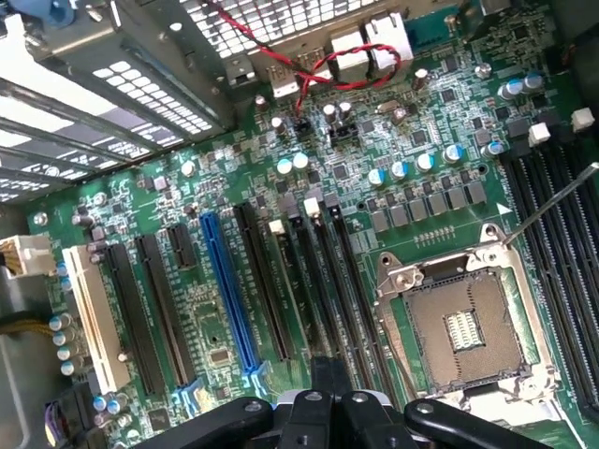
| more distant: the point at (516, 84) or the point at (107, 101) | the point at (516, 84) |
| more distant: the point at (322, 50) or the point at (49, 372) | the point at (49, 372) |
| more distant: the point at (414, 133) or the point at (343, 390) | the point at (414, 133) |
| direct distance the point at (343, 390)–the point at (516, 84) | 17.3 cm |
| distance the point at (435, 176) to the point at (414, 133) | 2.6 cm |
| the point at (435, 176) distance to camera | 19.8 cm |
